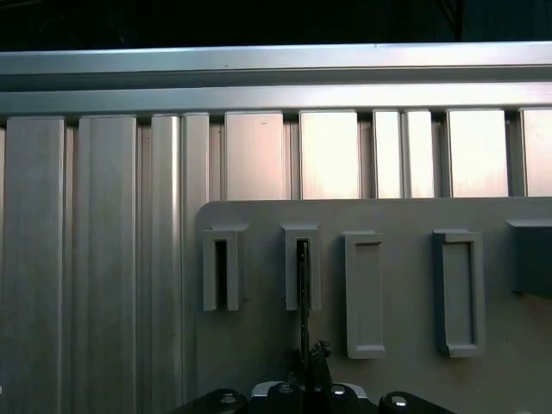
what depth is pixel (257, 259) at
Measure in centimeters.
17.3 centimeters.

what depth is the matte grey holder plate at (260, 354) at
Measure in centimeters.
17.1 centimeters.

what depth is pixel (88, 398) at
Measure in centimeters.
17.6 centimeters.

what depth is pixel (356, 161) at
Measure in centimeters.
18.1 centimeters.

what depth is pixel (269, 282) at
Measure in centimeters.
17.2 centimeters.

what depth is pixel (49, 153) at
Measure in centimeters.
18.2 centimeters.

